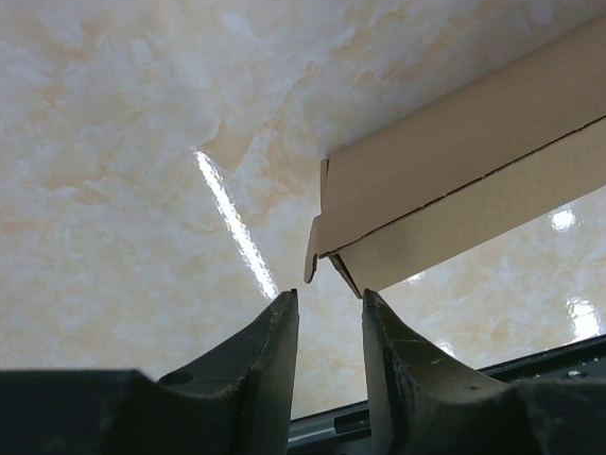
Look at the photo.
(1) How should I move, left or right, to get my gripper in line with the cardboard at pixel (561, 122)?
Solution: Right
(2) How far does the hand have to reach forward to get level with the cardboard? No need to be exact.
Solution: 2 inches
